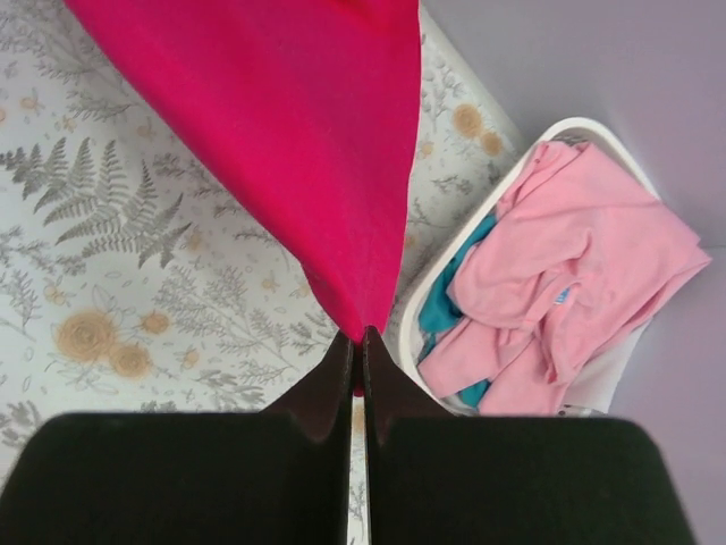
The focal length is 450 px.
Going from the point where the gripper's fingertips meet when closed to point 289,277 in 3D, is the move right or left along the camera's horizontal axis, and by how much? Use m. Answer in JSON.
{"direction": "left", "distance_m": 0.072}

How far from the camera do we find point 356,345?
0.411ft

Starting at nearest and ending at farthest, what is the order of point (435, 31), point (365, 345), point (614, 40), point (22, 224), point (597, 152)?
point (365, 345) < point (22, 224) < point (614, 40) < point (597, 152) < point (435, 31)

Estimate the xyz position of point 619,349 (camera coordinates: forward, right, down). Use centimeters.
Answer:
(47.7, 27.7, 7.7)

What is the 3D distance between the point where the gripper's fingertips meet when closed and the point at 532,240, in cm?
32.8

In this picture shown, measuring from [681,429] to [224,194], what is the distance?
46.9cm

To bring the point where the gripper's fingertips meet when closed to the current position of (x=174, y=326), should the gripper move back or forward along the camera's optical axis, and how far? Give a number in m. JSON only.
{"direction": "forward", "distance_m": 0.260}

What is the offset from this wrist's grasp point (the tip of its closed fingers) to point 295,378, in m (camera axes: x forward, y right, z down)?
(0.299, -0.067, 0.082)

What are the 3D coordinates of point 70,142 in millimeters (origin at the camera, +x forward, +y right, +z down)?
(380, -252, -116)

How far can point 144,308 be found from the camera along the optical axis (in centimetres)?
40.0

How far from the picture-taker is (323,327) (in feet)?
1.506

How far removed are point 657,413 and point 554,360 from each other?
4.11 inches

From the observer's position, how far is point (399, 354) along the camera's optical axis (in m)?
0.394

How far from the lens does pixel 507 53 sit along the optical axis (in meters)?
0.491

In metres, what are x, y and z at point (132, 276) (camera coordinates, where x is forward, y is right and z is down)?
(0.396, -0.207, -0.001)

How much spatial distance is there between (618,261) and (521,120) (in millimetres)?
208

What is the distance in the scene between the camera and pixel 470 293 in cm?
42.3

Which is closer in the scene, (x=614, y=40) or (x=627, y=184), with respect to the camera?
(x=614, y=40)

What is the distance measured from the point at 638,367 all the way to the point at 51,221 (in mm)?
581

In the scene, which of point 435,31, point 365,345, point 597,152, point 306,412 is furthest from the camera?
point 435,31

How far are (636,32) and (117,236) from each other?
1.611 ft

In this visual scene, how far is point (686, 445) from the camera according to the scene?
0.381 m

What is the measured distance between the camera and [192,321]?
0.414 metres

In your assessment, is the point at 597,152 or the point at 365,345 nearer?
the point at 365,345

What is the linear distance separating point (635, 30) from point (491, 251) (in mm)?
227

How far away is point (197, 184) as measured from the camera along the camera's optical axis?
416 mm
